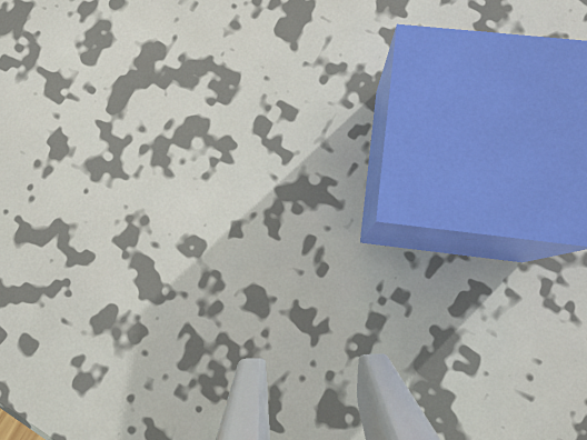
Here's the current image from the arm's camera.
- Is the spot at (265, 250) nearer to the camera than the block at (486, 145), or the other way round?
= block at (486, 145)
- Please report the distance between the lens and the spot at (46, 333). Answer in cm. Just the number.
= 14.8
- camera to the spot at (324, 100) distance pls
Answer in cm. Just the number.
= 15.4
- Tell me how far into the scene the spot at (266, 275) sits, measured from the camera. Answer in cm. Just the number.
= 14.8
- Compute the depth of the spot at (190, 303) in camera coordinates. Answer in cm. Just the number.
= 14.8
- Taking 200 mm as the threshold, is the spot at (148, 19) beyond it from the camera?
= no
